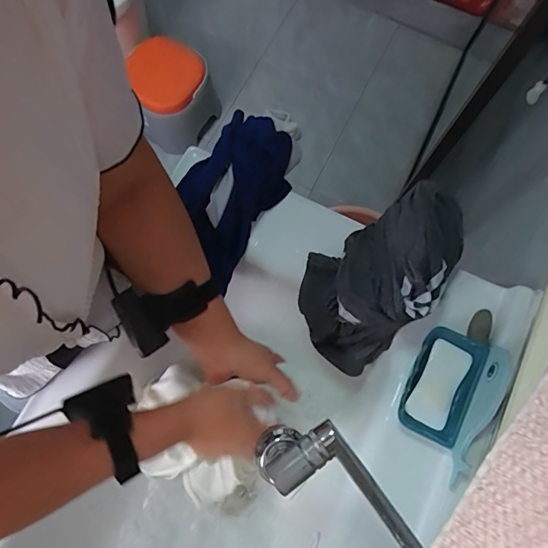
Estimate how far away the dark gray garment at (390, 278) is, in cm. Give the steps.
Edge pixels: (309, 334), (458, 204)
True span ≈ 25.3 cm
Span in pixels = √((458 − 309)² + (334 − 204)²) = 198 px
Focal length ≈ 440 px
Depth = focal length × true span ÷ span in pixels = 440 × 25.3 ÷ 198 = 56.2 cm
